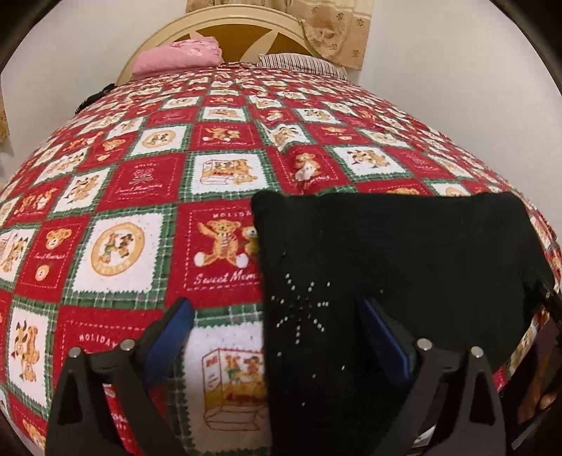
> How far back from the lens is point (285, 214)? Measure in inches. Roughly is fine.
5 inches
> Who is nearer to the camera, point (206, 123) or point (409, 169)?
point (409, 169)
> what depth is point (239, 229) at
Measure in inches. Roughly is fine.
6 inches
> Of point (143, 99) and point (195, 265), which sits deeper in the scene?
point (143, 99)
